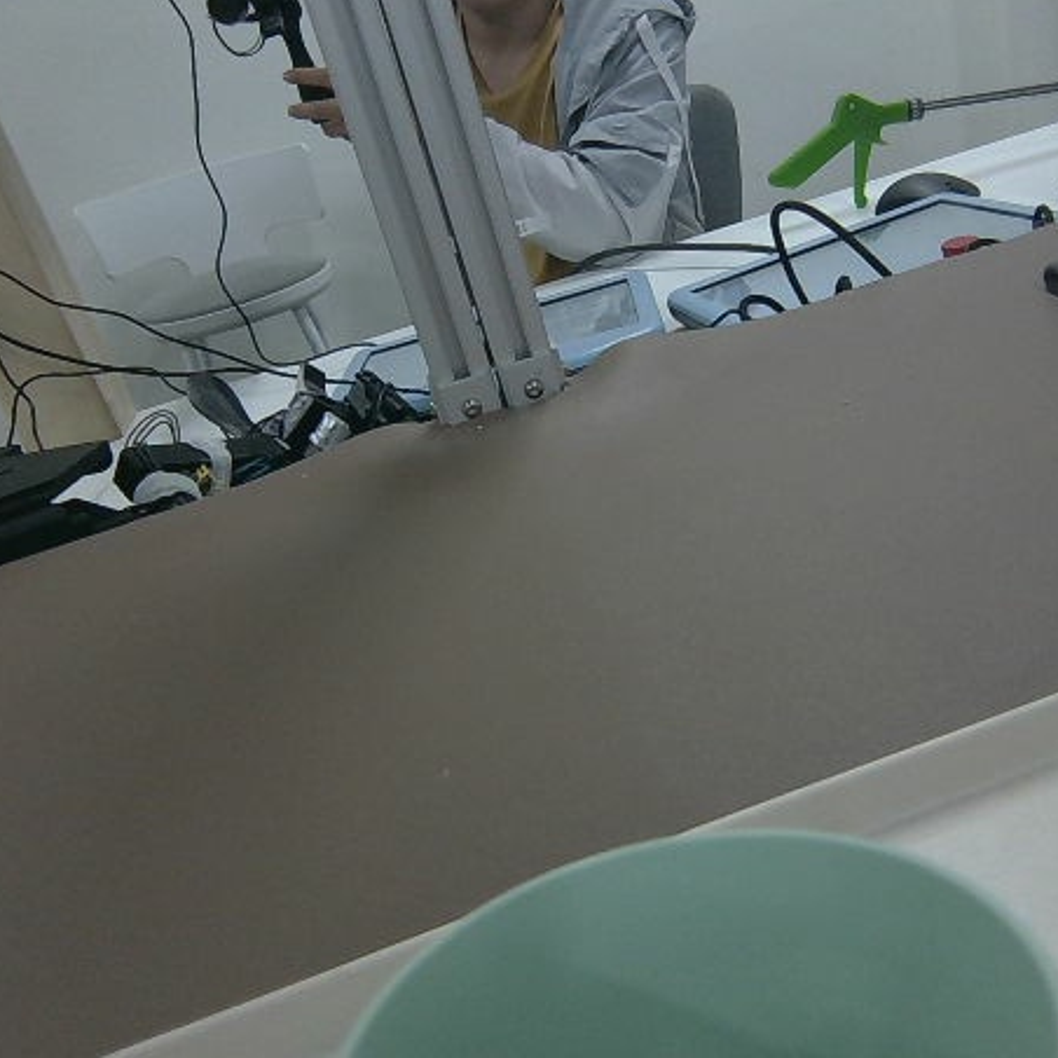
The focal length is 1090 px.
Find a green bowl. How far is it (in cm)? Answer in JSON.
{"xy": [726, 942], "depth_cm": 17.7}
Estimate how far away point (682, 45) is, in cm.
133.3
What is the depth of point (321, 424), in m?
0.827
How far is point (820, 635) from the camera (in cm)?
32.0
